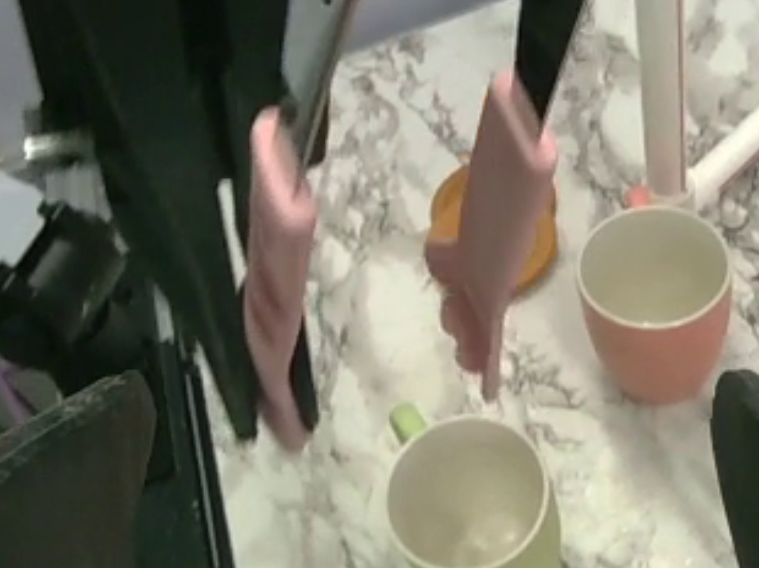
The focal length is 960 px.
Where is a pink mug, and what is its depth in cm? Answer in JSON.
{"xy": [657, 263], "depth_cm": 55.9}
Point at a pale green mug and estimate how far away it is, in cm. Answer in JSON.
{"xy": [471, 500], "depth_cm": 52.9}
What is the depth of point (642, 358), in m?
0.518
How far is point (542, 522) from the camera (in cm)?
44.2
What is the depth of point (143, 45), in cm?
19.3
